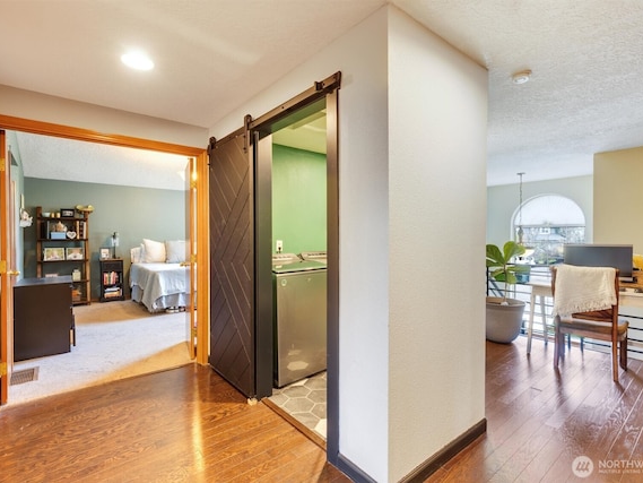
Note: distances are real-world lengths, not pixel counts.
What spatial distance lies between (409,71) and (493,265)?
9.90 feet

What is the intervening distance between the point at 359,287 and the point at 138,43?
1.76 metres

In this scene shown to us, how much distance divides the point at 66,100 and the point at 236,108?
129cm

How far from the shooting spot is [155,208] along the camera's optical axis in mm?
7113

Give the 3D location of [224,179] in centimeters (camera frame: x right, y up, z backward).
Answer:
(-84, 54, -283)

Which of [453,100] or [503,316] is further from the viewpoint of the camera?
[503,316]

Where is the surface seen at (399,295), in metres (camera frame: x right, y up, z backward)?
(0.37, -0.26, -1.59)

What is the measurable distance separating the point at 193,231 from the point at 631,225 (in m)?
5.09

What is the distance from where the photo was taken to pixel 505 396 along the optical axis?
8.52 feet

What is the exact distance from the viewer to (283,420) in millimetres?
2264

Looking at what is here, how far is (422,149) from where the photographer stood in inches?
65.8

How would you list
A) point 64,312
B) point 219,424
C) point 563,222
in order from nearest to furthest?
point 219,424, point 64,312, point 563,222

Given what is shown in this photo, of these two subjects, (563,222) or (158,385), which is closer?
(158,385)

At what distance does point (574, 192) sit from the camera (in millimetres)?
6327

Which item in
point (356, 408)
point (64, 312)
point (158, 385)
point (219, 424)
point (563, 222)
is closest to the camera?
point (356, 408)

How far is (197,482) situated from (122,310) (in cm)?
484

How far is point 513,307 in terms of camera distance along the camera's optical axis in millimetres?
3764

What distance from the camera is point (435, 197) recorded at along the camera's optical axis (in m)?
1.75

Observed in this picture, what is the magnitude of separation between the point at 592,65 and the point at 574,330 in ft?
7.45

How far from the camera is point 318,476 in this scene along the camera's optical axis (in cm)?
173

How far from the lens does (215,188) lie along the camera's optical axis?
3.00 m

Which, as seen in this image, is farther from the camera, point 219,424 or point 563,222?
point 563,222

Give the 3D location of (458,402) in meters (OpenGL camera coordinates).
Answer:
(0.79, -0.93, -1.94)
